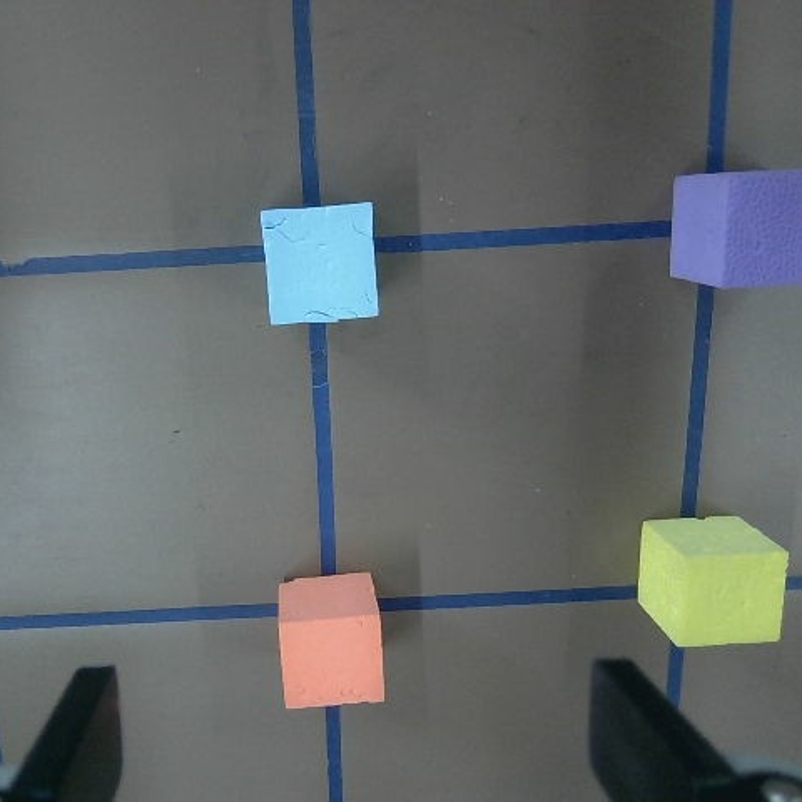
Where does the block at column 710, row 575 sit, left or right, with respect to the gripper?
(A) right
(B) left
(A) right
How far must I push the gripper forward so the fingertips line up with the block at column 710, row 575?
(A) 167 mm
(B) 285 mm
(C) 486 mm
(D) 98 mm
(B) 285 mm
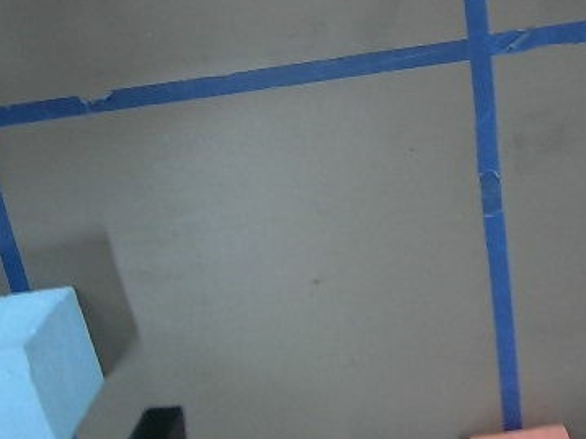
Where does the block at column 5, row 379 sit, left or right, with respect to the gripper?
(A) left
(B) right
(A) left
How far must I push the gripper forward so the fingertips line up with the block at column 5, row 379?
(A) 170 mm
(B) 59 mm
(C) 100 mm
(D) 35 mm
(A) 170 mm
